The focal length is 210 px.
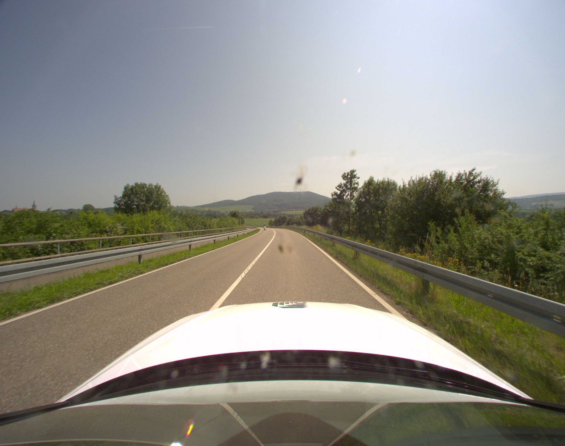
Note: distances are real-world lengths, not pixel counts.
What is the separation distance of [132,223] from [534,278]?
60.7 ft

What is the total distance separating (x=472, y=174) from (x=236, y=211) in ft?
194

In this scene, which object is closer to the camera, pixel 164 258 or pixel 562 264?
pixel 562 264

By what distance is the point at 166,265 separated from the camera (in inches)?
311

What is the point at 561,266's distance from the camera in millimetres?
3645

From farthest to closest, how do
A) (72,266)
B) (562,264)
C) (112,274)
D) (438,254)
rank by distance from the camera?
(438,254)
(112,274)
(72,266)
(562,264)

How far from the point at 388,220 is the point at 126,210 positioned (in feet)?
68.3

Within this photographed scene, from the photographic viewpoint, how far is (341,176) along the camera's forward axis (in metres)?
19.7

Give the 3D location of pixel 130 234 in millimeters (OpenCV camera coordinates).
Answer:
(-10248, 835, 13841)

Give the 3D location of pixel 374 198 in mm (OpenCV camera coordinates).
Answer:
(7564, -1975, 18129)

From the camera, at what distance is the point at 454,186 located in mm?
8256

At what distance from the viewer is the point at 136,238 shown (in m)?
14.1

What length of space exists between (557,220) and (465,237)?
1806 millimetres

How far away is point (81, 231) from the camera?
10.6m

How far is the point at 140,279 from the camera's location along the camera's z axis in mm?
5895

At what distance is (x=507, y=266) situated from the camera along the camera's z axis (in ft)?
17.3

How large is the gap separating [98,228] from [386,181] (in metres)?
20.8

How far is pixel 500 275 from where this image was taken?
484 centimetres

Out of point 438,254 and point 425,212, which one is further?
point 425,212

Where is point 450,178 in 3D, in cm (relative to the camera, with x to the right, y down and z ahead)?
(750, -195, 964)

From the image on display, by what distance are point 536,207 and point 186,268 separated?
34.0 ft

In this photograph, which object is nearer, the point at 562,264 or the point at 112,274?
the point at 562,264

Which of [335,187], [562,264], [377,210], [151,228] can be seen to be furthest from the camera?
[335,187]
